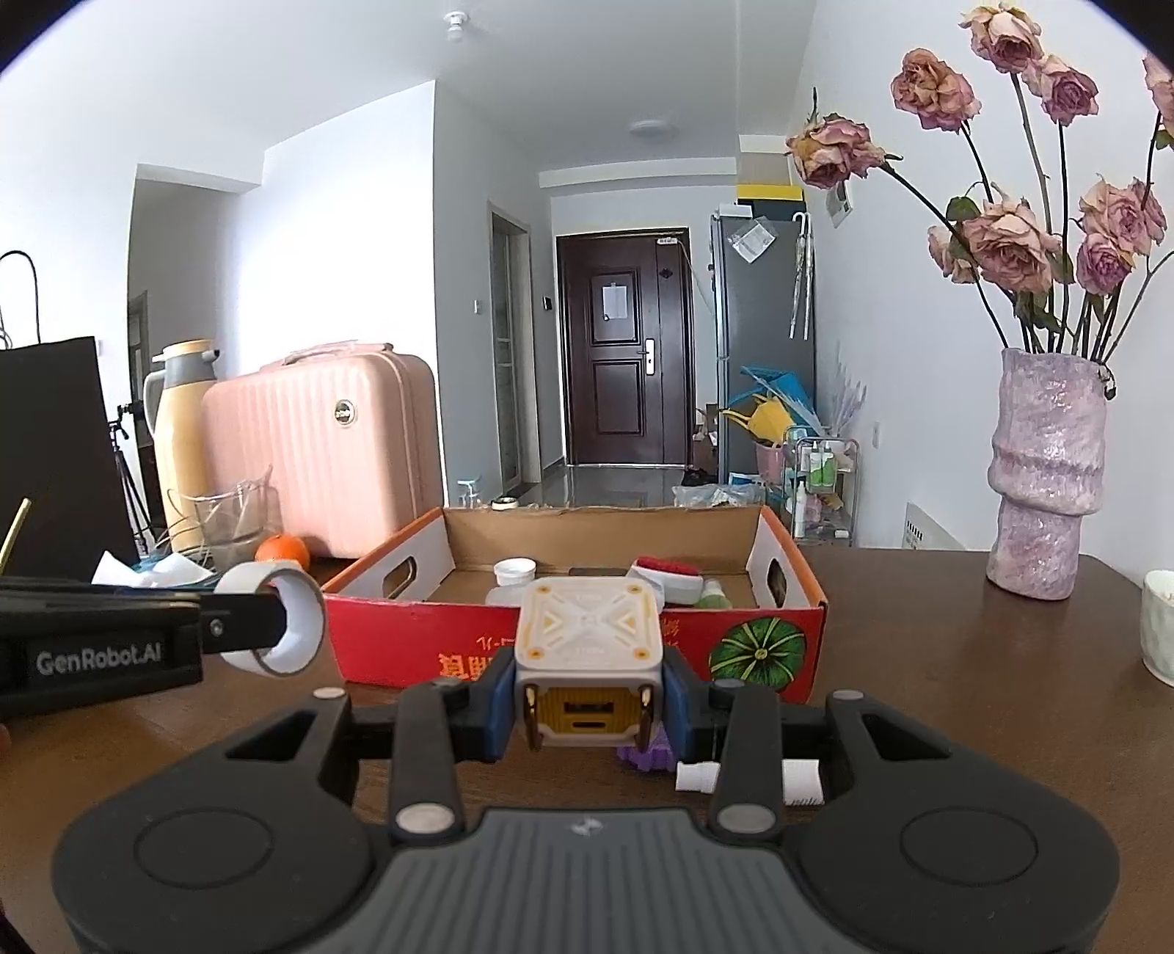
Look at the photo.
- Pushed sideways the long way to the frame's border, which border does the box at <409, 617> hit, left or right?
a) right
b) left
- a) right
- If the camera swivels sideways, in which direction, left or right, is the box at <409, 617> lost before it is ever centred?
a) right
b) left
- a) right
